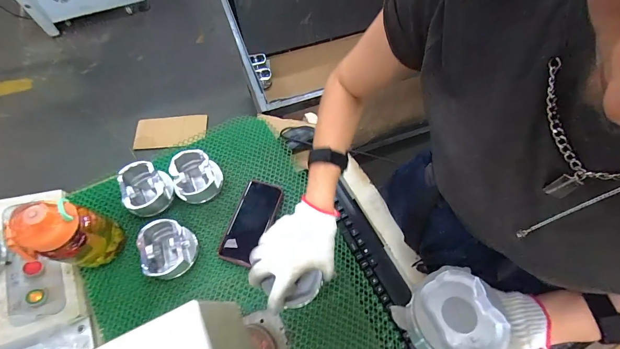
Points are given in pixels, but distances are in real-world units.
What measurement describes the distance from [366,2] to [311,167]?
4.626 feet

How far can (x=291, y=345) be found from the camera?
0.481 meters

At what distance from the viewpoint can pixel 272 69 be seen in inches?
59.81

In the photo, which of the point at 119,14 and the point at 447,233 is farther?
the point at 119,14

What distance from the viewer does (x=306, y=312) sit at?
504 millimetres

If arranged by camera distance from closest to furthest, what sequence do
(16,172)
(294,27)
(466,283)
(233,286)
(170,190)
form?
(466,283)
(233,286)
(170,190)
(294,27)
(16,172)

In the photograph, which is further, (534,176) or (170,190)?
(170,190)

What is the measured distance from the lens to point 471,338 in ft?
0.984

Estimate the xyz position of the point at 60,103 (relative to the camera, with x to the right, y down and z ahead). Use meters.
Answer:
(-1.552, -0.440, 1.812)

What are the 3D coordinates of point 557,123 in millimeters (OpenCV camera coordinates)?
(180, -37, 212)

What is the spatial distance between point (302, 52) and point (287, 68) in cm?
15.4

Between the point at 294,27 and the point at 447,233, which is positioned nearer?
the point at 447,233

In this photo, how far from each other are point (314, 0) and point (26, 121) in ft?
6.031

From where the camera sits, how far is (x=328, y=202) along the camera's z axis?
0.429m

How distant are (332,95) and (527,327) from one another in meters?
0.382

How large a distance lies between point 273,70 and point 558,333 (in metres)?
1.464

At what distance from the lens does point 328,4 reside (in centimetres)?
140.4

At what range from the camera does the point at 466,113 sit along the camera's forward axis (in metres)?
0.256

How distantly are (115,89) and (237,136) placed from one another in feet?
5.655

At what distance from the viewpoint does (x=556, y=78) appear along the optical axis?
0.197 m

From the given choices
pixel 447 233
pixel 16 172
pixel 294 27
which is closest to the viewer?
pixel 447 233

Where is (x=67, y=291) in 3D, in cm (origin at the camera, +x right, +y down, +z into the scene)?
(-42.5, 20.6, 51.1)

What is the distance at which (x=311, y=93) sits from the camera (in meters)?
0.847
